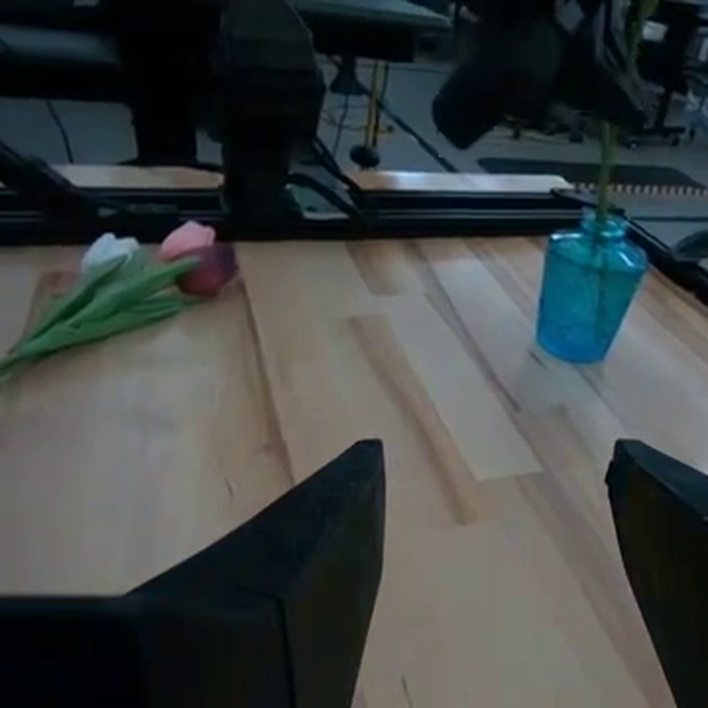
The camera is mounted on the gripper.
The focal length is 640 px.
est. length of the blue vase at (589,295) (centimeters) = 10
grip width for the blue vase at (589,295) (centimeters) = 6
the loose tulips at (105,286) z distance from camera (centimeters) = 41
